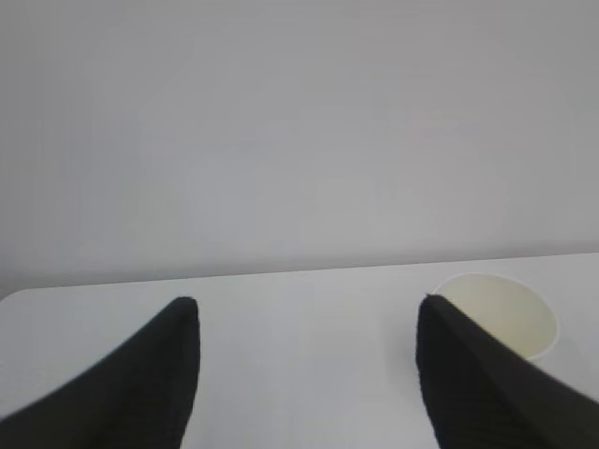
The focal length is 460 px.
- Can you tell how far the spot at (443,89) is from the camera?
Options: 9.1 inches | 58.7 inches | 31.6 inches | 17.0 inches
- 17.0 inches
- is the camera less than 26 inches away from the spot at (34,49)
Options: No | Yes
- Yes
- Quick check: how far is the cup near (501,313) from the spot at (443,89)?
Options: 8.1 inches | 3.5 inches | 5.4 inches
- 8.1 inches
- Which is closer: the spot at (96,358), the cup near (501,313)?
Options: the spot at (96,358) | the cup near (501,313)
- the cup near (501,313)
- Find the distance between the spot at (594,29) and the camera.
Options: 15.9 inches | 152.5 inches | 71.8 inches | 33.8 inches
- 15.9 inches
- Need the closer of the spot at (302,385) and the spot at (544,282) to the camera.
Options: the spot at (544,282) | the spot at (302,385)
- the spot at (302,385)
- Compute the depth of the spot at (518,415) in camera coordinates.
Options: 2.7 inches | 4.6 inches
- 2.7 inches
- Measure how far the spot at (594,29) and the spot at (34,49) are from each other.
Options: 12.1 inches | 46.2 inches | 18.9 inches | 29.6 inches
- 18.9 inches
